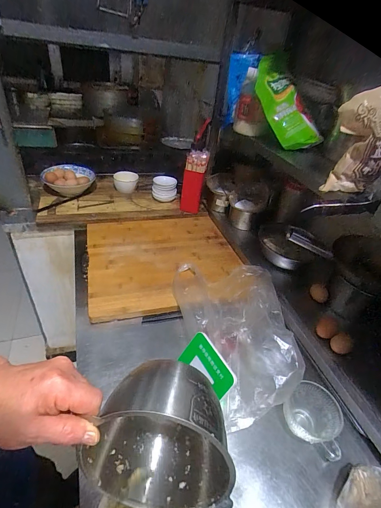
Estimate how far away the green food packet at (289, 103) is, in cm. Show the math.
Endpoints: (262, 57), (310, 147)
Physical size ≈ 24.9 cm
Apparent size = √((310 − 262)² + (147 − 57)²) = 102 px
Focal length ≈ 270 px
Distance from the camera = focal length × physical size / apparent size = 270 × 24.9 / 102 = 65.9 cm
